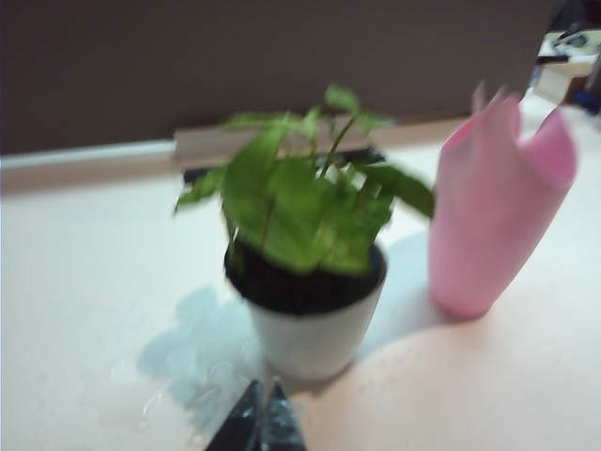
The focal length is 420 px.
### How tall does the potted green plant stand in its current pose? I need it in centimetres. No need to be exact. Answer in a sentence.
It's 26 cm tall.

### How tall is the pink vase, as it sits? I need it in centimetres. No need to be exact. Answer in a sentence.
It stands 24 cm high.

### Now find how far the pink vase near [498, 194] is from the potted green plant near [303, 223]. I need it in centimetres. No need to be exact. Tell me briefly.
Estimated: 21 cm.

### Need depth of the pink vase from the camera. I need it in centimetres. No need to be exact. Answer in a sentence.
I'd estimate 36 cm.

